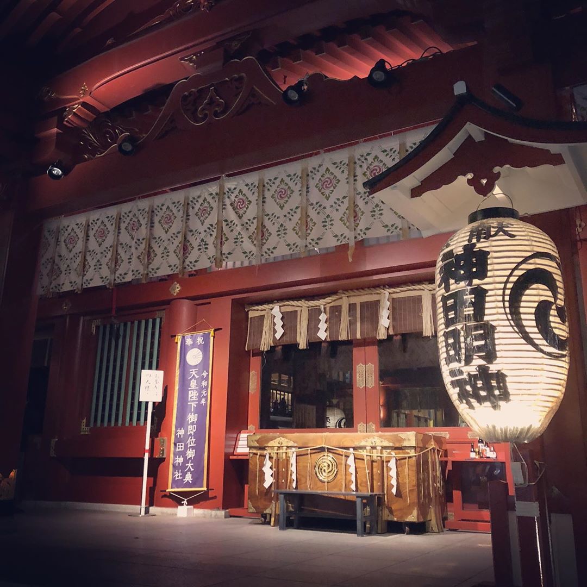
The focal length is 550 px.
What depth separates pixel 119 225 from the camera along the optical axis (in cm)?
649

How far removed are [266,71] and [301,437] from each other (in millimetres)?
3894

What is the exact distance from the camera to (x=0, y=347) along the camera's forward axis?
574cm

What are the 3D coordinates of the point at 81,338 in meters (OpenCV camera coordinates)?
(-3.46, 0.73, 9.06)

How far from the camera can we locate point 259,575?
337 centimetres

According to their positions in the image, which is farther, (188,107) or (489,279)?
(188,107)

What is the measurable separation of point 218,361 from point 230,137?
3.74 metres

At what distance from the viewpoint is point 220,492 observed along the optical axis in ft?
24.1

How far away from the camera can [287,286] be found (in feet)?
24.9

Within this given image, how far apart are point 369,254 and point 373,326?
94cm

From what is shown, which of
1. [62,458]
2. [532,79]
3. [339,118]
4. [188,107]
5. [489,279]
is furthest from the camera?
[62,458]

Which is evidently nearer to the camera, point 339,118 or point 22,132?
point 339,118

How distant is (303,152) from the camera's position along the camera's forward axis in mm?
4793

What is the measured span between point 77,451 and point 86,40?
18.7 feet

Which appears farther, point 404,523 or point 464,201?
point 404,523

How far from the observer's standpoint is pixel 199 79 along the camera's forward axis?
210 inches

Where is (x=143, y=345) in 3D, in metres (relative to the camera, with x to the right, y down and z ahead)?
(-2.36, 0.82, 8.69)

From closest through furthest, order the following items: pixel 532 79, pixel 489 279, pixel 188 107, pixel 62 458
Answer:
1. pixel 489 279
2. pixel 532 79
3. pixel 188 107
4. pixel 62 458

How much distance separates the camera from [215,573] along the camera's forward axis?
342 cm

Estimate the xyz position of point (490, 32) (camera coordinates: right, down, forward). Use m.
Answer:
(1.32, -1.74, 3.71)

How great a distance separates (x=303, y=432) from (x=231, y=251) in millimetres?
3035

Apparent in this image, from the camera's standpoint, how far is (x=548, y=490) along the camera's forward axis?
318 cm

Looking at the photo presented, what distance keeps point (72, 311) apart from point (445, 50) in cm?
676
